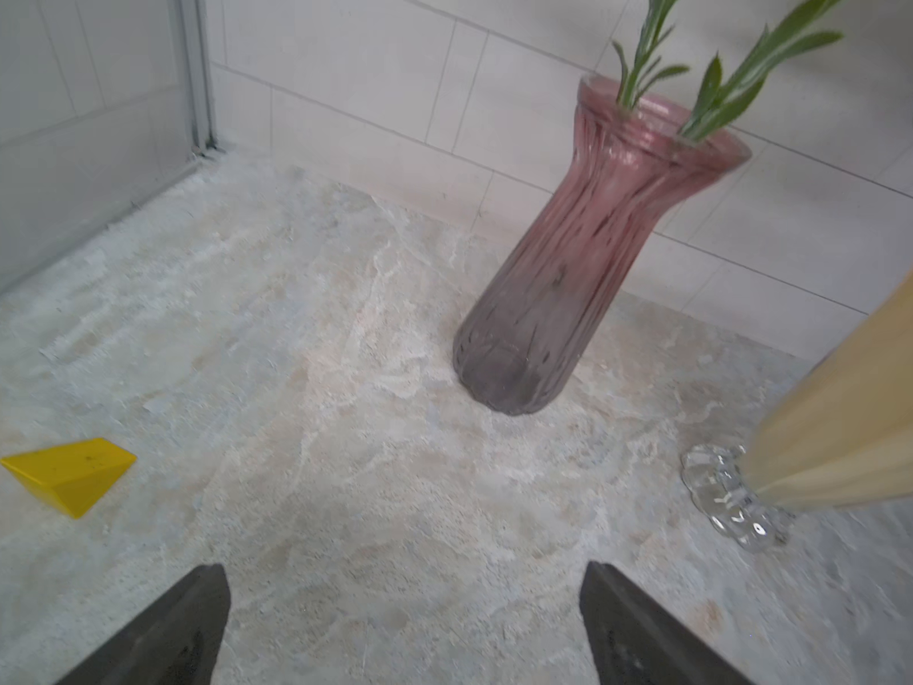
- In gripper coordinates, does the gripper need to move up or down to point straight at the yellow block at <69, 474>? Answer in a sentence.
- You'd move down.
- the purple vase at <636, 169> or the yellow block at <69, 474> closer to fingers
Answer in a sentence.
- The closer one is the yellow block.
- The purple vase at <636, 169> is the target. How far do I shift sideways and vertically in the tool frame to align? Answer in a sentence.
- Shift 13.2 cm to the right and 7.9 cm up.
